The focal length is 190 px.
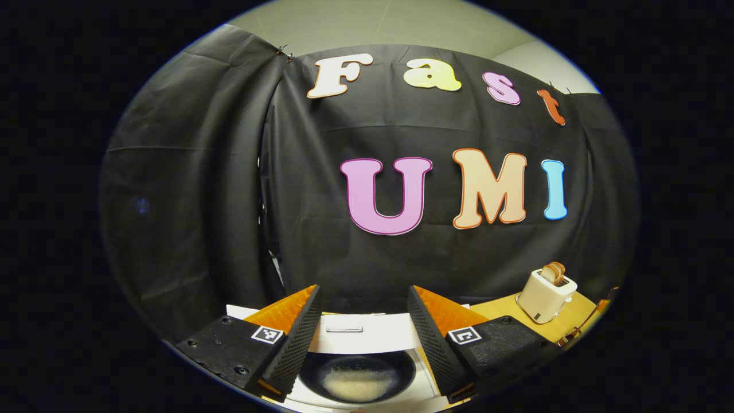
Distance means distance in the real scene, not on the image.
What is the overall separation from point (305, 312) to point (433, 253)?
562mm

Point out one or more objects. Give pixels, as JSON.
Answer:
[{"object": "dark inner pot", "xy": [359, 376]}]

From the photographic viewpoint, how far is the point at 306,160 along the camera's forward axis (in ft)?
2.057

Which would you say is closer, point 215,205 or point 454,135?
point 215,205

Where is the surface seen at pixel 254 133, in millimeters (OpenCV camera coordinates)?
(-403, -309, 523)

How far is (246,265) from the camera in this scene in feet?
1.642

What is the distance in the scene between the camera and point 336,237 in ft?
1.996

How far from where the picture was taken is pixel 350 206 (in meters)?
0.602

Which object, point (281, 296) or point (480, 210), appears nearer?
point (480, 210)

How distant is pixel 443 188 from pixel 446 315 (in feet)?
1.724

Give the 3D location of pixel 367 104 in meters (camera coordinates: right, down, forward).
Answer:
(0.007, -0.444, 0.584)

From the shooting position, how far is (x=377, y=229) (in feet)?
1.926

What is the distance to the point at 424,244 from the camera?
576mm

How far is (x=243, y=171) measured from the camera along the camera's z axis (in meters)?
0.505

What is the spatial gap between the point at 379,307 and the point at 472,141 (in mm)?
764

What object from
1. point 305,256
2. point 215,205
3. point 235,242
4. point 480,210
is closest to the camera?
point 215,205

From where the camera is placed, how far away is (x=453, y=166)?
53.5 centimetres

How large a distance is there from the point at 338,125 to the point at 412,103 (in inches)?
11.40
